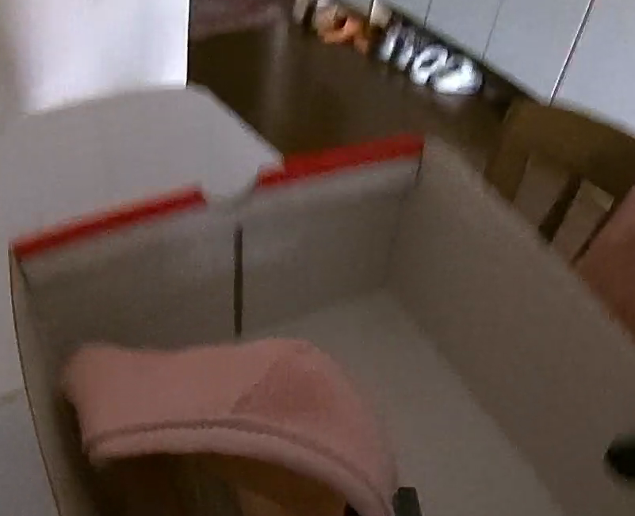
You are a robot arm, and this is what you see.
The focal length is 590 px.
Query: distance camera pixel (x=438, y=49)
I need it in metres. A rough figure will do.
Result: 2.2 m
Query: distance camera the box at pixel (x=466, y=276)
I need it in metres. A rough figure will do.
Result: 0.3 m
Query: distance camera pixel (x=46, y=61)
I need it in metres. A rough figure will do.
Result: 1.1 m
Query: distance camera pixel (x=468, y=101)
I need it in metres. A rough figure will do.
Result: 2.2 m
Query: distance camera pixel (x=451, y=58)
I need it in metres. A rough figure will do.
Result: 2.2 m
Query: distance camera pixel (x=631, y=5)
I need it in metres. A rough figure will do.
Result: 1.5 m
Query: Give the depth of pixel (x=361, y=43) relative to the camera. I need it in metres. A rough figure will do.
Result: 2.4 m
